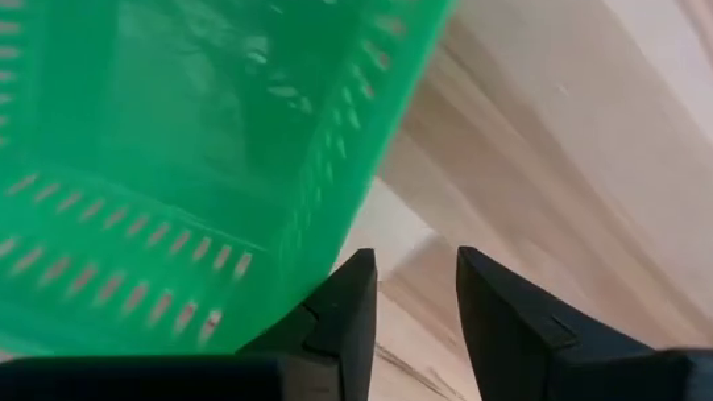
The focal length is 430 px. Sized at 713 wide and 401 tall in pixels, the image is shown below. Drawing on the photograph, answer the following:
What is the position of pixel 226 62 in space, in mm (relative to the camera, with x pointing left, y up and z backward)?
(40, 43, -133)

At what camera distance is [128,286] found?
142 millimetres

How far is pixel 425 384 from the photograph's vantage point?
0.599 feet

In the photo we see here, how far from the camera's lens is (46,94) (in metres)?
0.141

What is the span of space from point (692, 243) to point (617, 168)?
0.146 feet

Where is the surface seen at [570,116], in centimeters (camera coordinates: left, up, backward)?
(-7.1, 2.8, -13.7)

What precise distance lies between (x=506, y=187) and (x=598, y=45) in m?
0.053

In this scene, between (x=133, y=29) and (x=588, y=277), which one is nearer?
(x=133, y=29)

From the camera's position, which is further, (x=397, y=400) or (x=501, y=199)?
(x=397, y=400)

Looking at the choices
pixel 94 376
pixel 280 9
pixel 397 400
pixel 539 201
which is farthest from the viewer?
pixel 397 400

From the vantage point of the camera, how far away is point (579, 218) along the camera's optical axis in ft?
0.491

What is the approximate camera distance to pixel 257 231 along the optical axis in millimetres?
155

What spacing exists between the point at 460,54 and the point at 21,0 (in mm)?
133

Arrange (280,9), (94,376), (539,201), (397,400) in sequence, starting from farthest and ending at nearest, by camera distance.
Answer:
(397,400), (539,201), (280,9), (94,376)

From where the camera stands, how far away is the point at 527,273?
0.522ft

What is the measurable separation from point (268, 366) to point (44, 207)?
0.147 metres

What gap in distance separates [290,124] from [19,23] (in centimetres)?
8.6

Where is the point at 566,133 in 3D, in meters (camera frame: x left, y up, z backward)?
(-0.070, 0.022, -0.139)

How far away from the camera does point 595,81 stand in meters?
0.132

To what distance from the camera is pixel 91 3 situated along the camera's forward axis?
0.425ft

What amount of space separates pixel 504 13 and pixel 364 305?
0.332 ft

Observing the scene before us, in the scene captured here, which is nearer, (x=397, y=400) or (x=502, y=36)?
(x=502, y=36)

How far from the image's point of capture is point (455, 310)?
16.7cm
